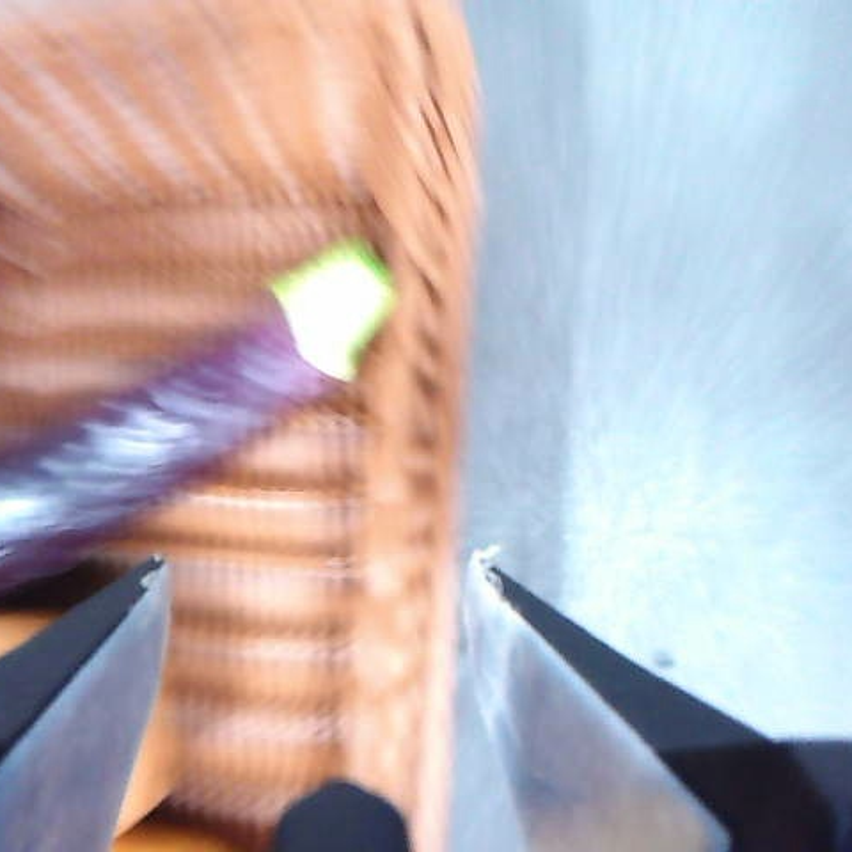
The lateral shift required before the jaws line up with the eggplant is 0.059 metres left.
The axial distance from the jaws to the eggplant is 0.079 metres.
